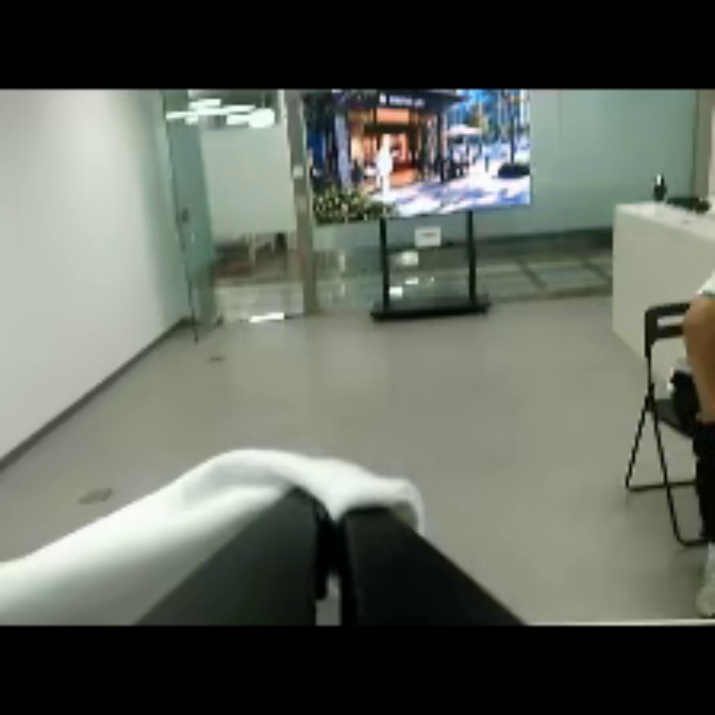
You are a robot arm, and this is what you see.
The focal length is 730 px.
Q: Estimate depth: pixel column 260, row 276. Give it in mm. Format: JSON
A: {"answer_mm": 5207}
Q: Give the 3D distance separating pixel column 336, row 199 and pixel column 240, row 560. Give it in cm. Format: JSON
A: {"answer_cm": 476.7}
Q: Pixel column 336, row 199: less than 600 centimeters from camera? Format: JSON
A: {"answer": true}
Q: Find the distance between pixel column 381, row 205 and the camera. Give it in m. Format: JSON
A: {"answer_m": 4.696}
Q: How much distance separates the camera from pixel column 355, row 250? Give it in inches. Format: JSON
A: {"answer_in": 202.1}
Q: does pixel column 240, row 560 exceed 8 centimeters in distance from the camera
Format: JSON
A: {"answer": true}
